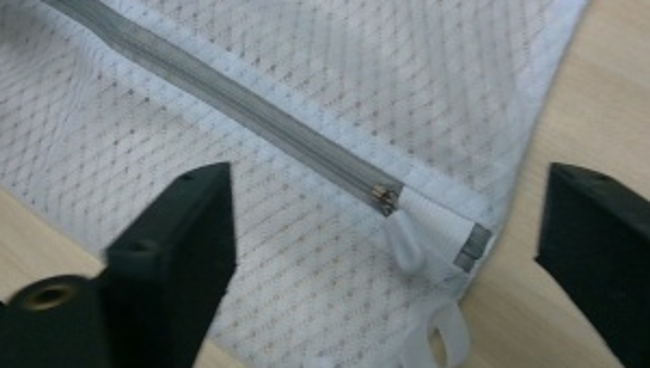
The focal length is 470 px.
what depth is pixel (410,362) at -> 0.149 m
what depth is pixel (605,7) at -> 0.160 m
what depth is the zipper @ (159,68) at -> 0.189 m
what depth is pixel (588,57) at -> 0.158 m
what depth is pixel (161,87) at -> 0.187 m
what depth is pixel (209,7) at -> 0.189 m
